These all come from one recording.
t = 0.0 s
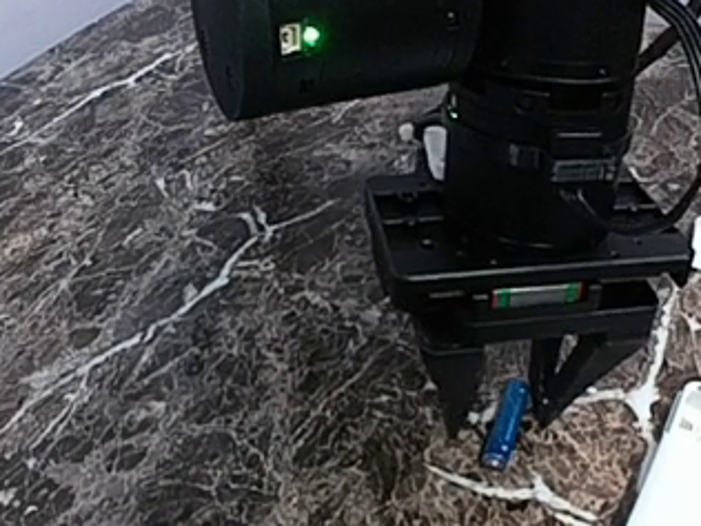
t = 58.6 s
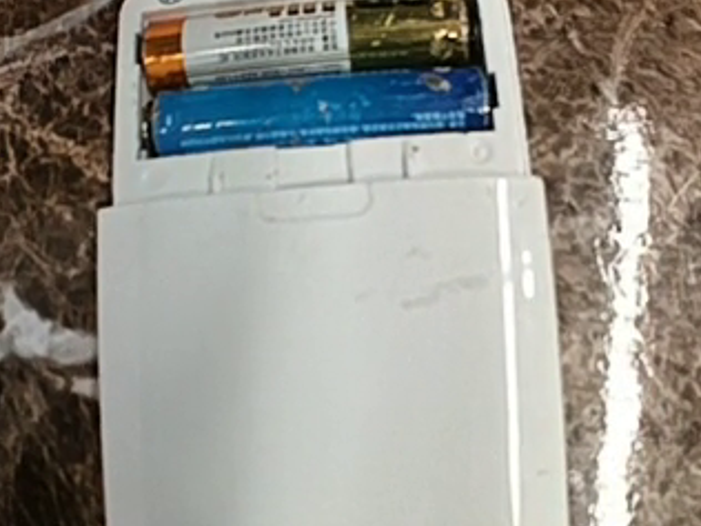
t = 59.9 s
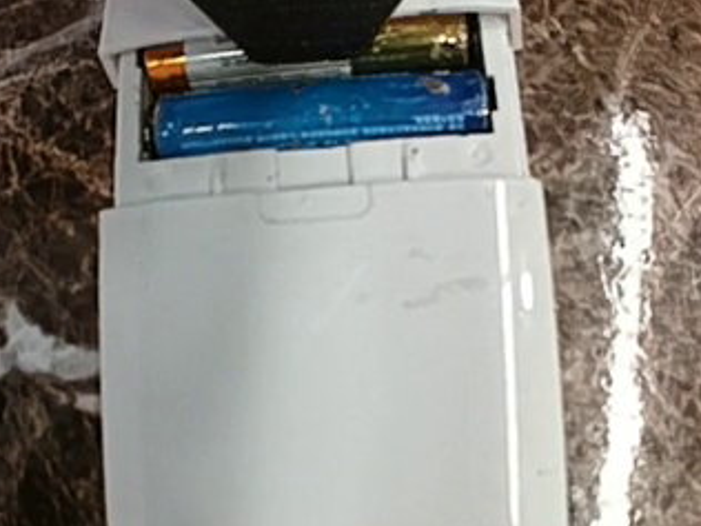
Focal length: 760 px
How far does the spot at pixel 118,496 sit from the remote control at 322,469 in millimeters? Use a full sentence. The real-world distance between the remote control at 322,469 and the spot at pixel 118,496 is approximately 24 mm.
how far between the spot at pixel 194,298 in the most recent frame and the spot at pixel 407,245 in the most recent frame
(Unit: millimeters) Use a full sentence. The 3D distance between the spot at pixel 194,298 in the most recent frame and the spot at pixel 407,245 in the most recent frame comes to 25 mm.
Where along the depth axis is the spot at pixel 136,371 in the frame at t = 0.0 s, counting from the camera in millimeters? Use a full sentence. The spot at pixel 136,371 in the frame at t = 0.0 s appears at a camera distance of 350 mm.
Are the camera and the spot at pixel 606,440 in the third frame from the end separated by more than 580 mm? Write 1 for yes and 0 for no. 0
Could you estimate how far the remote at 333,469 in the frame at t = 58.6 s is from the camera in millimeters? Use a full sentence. In camera coordinates, the remote at 333,469 in the frame at t = 58.6 s has a depth of 82 mm.
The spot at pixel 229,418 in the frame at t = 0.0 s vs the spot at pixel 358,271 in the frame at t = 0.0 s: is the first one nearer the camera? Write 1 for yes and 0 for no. 1
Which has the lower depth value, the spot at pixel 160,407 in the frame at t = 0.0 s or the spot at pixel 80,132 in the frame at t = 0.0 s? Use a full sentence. Between the spot at pixel 160,407 in the frame at t = 0.0 s and the spot at pixel 80,132 in the frame at t = 0.0 s, the one more in the foreground is the spot at pixel 160,407 in the frame at t = 0.0 s.
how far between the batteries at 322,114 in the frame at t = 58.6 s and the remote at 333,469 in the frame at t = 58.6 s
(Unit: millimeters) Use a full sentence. Measured in 3D, the distance from the batteries at 322,114 in the frame at t = 58.6 s to the remote at 333,469 in the frame at t = 58.6 s is 42 mm.
